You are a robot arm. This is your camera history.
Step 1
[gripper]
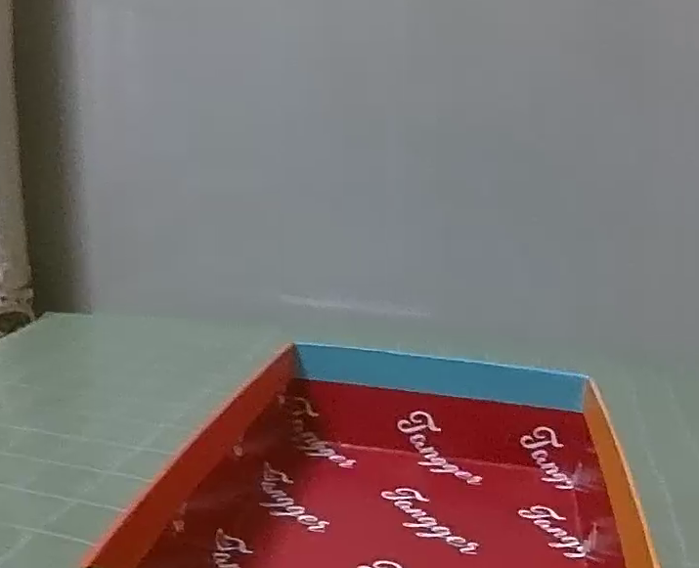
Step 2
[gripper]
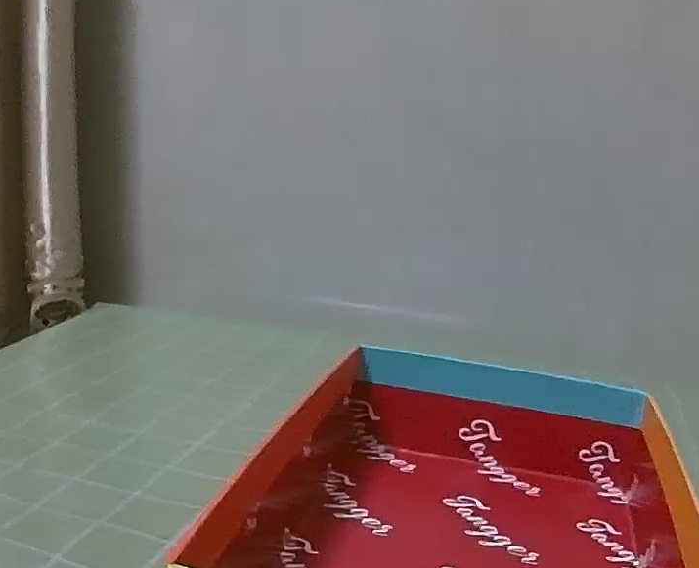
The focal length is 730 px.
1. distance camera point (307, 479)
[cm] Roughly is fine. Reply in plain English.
About 32 cm from the camera.
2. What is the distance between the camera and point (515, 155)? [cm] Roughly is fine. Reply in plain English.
The depth is 62 cm.
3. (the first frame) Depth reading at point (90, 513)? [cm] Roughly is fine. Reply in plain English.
31 cm from the camera.
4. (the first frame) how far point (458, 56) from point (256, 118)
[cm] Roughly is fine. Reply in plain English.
Around 19 cm, point to point.
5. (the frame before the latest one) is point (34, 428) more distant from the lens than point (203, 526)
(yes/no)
yes
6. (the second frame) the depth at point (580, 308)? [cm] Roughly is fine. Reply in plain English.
62 cm or so.
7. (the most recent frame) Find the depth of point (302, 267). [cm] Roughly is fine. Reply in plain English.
70 cm or so.
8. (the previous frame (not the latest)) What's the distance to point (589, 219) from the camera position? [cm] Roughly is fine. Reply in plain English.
Its depth is about 61 cm.
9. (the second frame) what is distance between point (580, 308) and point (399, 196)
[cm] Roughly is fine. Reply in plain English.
About 19 cm apart.
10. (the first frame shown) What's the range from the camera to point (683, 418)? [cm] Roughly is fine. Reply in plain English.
I'd say 48 cm.
